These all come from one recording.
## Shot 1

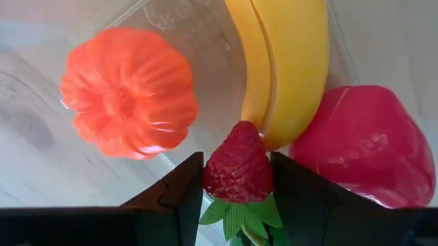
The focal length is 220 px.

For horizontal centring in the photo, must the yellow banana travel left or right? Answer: left
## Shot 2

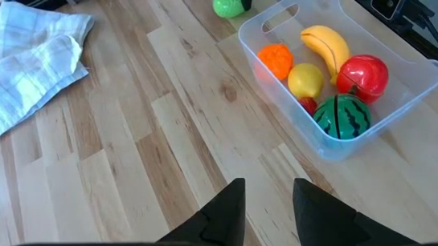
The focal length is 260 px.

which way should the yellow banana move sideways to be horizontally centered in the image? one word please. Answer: left
